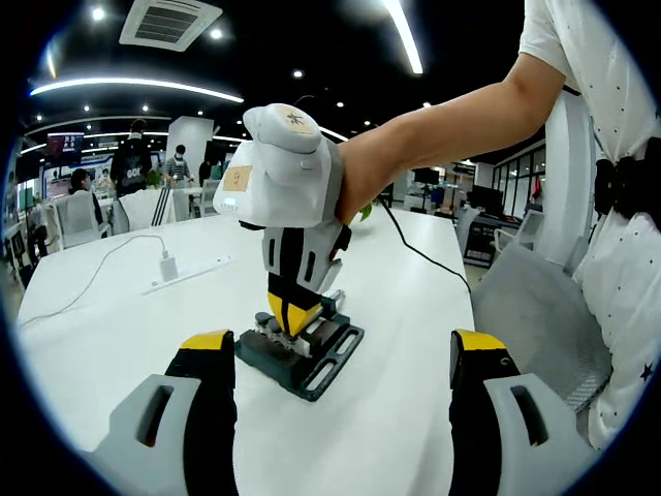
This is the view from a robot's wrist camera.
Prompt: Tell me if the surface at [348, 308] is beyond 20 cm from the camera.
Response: Yes.

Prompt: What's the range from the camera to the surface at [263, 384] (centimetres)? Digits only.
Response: 20.1

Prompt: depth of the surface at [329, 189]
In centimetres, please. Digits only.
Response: 14.0

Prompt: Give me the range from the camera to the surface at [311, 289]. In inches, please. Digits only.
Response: 7.0

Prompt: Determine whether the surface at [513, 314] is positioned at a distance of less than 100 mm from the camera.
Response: No.

